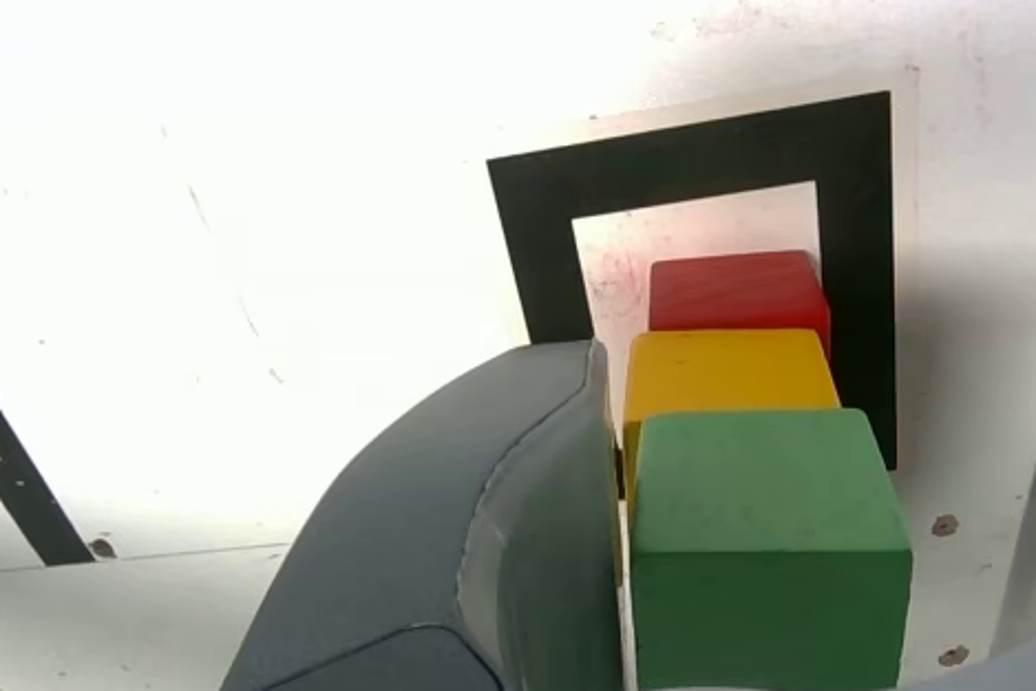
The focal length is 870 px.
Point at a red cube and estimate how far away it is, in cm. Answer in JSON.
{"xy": [758, 290], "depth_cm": 19.9}
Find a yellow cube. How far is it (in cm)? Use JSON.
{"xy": [714, 367], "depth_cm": 16.9}
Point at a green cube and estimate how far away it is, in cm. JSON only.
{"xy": [796, 610], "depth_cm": 11.9}
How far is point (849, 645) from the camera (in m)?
0.121
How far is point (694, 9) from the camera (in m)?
0.193
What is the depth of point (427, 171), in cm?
21.7
